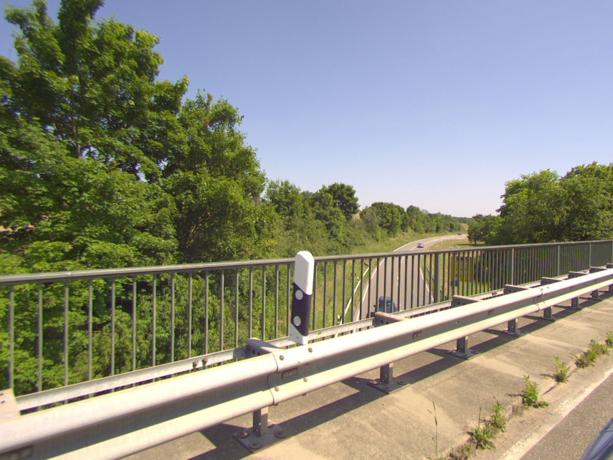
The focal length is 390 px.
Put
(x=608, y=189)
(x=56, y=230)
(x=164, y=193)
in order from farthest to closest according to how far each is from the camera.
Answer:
1. (x=608, y=189)
2. (x=164, y=193)
3. (x=56, y=230)

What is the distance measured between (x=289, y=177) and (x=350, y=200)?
3285 centimetres

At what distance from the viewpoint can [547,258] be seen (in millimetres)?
8320

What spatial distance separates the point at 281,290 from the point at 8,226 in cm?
2043

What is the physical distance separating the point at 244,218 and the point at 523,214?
22.0m

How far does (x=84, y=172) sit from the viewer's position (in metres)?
12.8

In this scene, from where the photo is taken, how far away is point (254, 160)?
62.6 feet

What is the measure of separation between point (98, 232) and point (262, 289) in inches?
468

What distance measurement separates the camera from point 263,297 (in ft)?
81.7

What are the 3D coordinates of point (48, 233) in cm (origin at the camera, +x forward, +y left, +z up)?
(1092, 714, -9)

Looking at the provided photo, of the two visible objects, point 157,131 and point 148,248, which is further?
point 157,131

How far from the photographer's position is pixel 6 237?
12640mm

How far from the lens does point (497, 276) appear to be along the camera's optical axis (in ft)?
22.2

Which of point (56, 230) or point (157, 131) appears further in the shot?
point (157, 131)

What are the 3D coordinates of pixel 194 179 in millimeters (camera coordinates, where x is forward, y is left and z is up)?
(15576, 4451, 1922)

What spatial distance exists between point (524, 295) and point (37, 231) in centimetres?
1208

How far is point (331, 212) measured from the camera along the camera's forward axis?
60.3m

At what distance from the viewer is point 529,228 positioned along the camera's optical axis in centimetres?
2765

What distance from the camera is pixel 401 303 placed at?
40.3m

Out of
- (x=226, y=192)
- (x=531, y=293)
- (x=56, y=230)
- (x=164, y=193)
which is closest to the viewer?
(x=531, y=293)

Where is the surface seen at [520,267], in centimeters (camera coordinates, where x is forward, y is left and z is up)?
(743, -407, -68)

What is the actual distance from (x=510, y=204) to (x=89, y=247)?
32029 mm

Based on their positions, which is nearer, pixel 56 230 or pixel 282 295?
pixel 56 230
